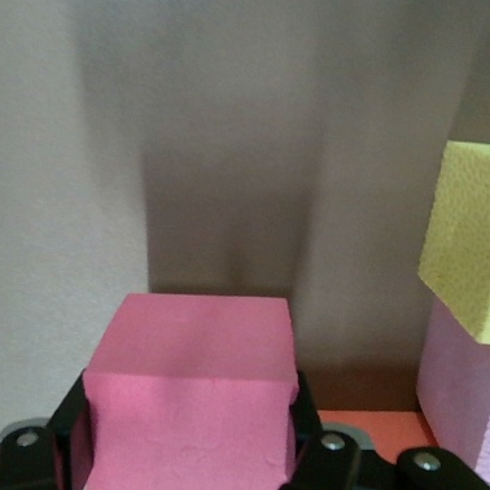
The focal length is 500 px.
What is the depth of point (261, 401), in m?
0.134
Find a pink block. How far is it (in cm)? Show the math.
Location: (192, 380)
Opposite edges: (92, 410), (288, 410)
Size in the image = 288 - 92 = 196 px
Physical size ~ 5.3 cm
Depth = focal length * physical size / size in the image = 500 * 5.3 / 196 = 13.5 cm
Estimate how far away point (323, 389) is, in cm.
23.4
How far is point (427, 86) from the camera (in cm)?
19.4
